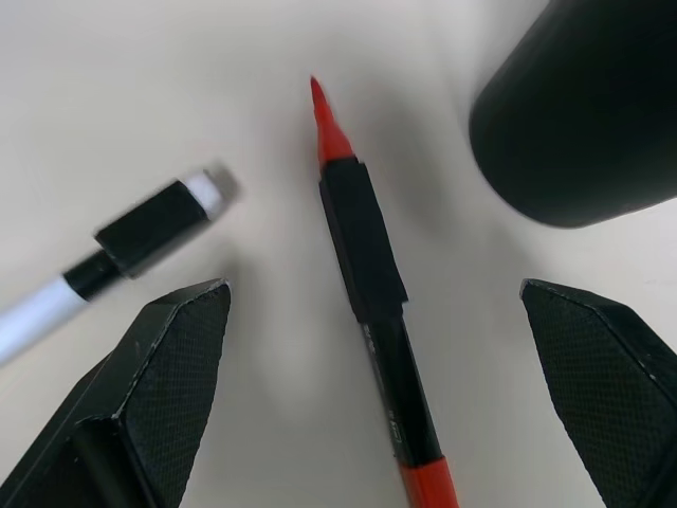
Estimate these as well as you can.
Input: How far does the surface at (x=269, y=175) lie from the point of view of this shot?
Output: 12.2 centimeters or so.
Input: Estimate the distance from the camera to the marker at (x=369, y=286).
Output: Its depth is about 11.0 centimeters.
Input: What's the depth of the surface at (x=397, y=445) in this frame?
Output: 10.9 centimeters.
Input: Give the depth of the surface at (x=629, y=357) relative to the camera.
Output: Approximately 6.5 centimeters.
